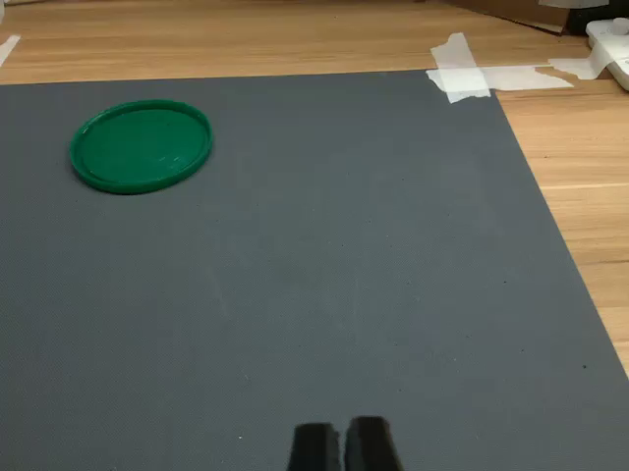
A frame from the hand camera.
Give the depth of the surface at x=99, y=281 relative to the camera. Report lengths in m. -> From the lens, the surface at x=99, y=281 is about 0.31m away.
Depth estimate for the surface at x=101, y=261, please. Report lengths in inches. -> The distance between the lens and the surface at x=101, y=261 is 13in.
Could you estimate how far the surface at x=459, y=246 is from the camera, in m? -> The distance from the camera to the surface at x=459, y=246 is 0.32m.
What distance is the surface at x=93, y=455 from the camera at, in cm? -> The surface at x=93, y=455 has a depth from the camera of 25cm.
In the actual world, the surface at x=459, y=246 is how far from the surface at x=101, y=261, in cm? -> The straight-line distance between the surface at x=459, y=246 and the surface at x=101, y=261 is 19cm.
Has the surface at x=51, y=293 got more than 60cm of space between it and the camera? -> no
